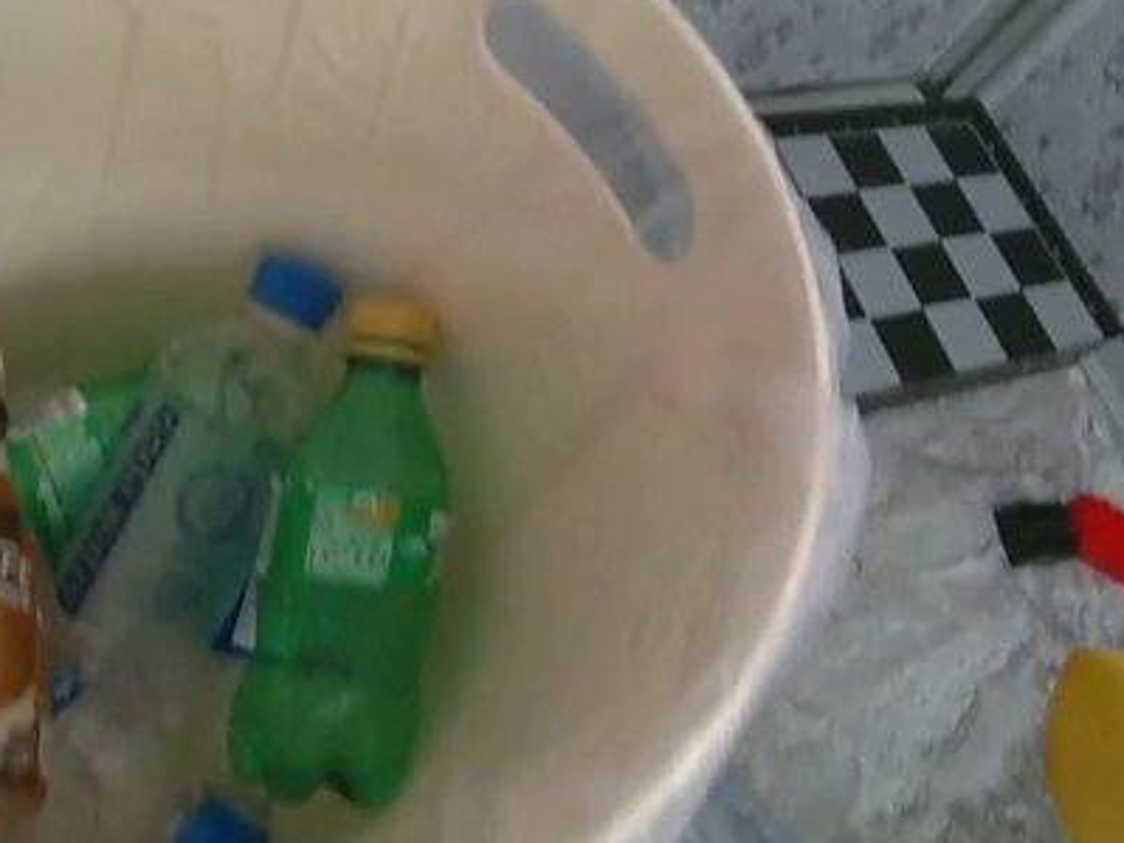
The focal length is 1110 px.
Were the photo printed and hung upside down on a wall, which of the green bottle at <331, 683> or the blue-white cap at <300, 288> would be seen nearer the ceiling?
the green bottle
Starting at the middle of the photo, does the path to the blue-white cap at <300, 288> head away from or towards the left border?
towards
